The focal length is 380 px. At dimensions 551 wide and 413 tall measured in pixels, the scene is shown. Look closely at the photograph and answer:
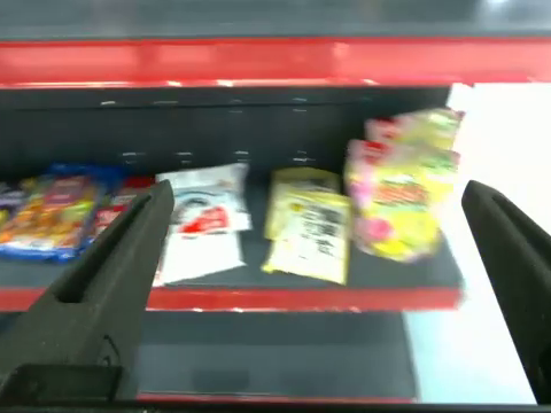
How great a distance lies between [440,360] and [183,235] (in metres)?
0.82

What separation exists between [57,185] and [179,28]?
0.58 meters

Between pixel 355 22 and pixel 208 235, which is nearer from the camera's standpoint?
pixel 355 22

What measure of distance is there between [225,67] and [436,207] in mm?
414

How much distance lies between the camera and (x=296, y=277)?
0.65 m

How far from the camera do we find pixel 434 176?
566 mm

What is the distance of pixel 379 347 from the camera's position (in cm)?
98.1

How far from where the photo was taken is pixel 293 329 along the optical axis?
1018 mm

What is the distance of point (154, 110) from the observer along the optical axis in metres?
0.74

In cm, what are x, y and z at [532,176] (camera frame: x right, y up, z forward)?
(106.5, 12.6, 152.9)

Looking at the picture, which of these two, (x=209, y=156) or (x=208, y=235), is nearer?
(x=208, y=235)

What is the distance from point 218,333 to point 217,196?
1.511 ft

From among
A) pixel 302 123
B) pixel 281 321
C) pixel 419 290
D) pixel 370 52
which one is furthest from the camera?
pixel 281 321

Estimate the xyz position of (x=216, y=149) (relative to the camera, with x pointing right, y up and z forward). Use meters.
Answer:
(-0.124, 0.119, 0.808)

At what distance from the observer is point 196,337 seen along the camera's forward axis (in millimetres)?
1010

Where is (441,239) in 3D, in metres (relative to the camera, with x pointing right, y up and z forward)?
(0.308, -0.062, 0.691)

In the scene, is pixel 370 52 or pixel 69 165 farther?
pixel 69 165

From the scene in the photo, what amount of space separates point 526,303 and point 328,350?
0.96 meters

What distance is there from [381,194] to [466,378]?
28.82 inches

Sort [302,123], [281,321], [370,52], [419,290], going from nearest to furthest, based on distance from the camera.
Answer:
[370,52]
[419,290]
[302,123]
[281,321]

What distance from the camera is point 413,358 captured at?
1050mm

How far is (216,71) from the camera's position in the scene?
0.34m

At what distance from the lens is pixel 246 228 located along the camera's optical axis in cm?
71.6
